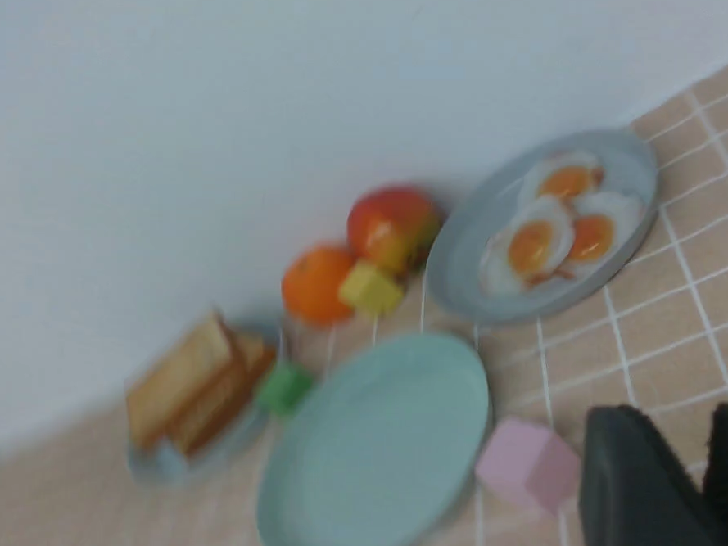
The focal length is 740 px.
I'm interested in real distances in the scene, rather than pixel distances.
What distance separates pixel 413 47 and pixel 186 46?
168 mm

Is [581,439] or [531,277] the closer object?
[581,439]

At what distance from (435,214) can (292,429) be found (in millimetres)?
213

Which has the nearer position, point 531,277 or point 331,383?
point 531,277

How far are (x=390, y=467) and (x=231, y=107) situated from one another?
0.996 ft

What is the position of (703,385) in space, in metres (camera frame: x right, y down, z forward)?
(0.175, 0.058, 0.380)

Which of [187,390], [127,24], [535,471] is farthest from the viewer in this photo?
[187,390]

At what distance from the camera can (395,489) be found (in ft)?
1.55

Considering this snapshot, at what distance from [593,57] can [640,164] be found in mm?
91

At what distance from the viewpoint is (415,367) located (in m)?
0.54

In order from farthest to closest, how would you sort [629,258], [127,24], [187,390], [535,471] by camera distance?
[187,390]
[127,24]
[629,258]
[535,471]

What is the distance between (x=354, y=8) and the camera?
531mm

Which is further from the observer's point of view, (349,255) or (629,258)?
(349,255)

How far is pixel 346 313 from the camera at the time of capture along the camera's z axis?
2.137 ft

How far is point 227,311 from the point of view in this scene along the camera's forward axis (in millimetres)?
751

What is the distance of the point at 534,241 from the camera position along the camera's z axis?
1.717 feet

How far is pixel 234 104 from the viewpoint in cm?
58.8

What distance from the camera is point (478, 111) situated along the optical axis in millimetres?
582

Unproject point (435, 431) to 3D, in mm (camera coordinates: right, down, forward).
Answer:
(47, 104, 484)

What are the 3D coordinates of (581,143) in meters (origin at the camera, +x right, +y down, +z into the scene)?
(0.169, -0.100, 0.575)

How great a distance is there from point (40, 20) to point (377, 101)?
0.25 m

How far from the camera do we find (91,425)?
88.5 cm

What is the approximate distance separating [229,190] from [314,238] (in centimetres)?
8.8
